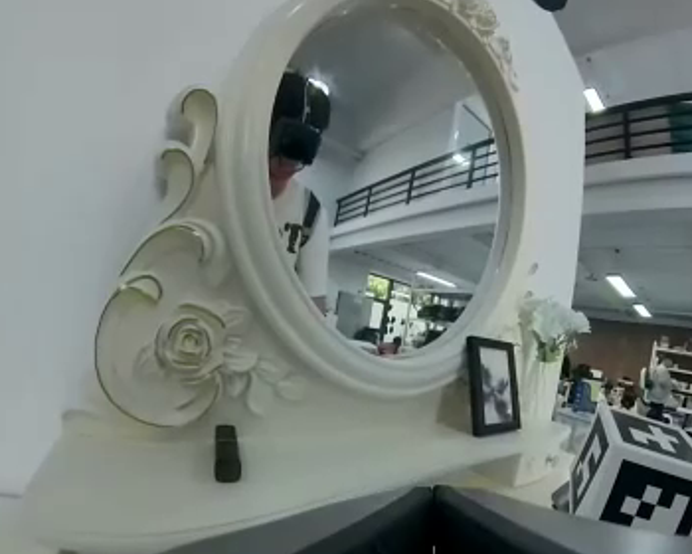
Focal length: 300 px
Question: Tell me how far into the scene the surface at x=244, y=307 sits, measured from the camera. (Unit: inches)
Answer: Approximately 12.1 inches.

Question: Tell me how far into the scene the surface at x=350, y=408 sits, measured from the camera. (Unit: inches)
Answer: Approximately 14.0 inches.

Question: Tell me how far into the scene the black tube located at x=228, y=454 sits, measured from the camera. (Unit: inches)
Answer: Approximately 8.9 inches.

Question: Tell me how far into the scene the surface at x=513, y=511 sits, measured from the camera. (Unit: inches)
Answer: Approximately 2.3 inches.

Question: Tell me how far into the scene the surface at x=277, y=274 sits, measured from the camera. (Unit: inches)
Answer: Approximately 12.3 inches.

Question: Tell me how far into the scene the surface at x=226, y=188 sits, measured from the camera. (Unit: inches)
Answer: Approximately 11.7 inches.

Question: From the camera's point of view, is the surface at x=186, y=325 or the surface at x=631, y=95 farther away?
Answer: The surface at x=631, y=95.

